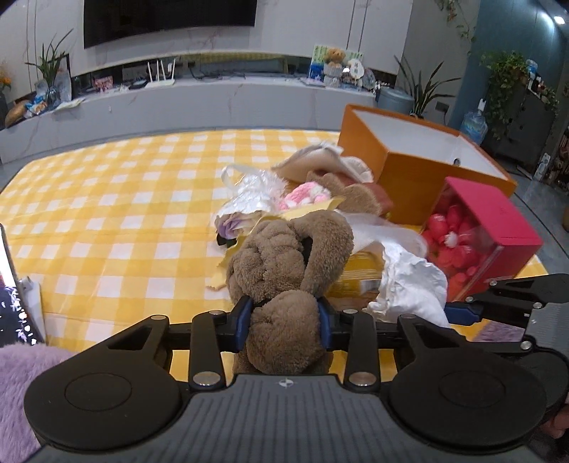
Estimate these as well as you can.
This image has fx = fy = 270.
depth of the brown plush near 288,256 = 139 mm
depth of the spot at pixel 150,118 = 1433 mm
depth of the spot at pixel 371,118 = 454 mm
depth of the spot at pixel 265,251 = 141 mm
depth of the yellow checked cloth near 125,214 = 329 mm
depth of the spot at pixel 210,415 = 50 mm
